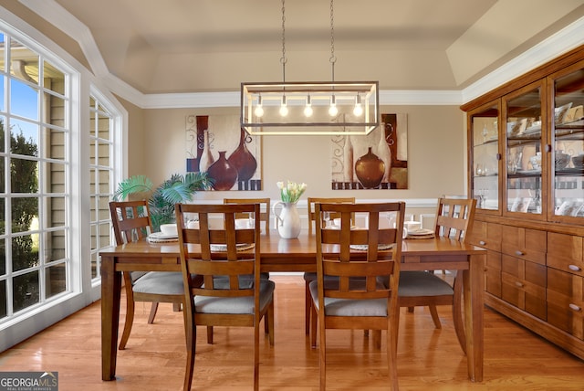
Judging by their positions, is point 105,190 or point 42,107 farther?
point 105,190

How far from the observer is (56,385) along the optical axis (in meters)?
1.81

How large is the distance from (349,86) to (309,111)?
0.34 m

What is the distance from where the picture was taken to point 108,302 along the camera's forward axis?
6.01ft

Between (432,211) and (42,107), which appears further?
(432,211)

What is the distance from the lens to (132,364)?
203 cm

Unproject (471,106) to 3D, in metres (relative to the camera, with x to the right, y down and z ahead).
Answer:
(1.72, -0.85, 3.19)

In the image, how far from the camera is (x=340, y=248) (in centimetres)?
160

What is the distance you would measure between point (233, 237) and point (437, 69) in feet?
10.8

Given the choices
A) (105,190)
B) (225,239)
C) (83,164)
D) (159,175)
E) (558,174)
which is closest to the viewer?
(225,239)

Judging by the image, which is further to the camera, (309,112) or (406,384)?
(309,112)

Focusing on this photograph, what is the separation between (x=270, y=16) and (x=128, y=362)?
288 cm

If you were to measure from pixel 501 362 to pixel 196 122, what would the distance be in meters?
3.75

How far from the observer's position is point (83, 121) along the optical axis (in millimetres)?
2926

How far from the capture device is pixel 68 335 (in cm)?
239

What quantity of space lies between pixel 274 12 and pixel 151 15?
3.56ft

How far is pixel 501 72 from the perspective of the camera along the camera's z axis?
3.27 meters

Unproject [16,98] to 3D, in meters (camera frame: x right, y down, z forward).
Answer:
(-1.95, -0.69, 2.36)

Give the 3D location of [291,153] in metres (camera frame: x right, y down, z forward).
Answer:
(-0.01, -0.51, 4.11)

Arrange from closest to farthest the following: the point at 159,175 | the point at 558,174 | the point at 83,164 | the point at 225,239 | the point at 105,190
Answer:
the point at 225,239, the point at 558,174, the point at 83,164, the point at 105,190, the point at 159,175

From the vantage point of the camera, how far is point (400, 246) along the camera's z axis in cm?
160

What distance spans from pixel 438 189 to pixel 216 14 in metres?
3.13

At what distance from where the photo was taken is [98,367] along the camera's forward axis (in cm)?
199
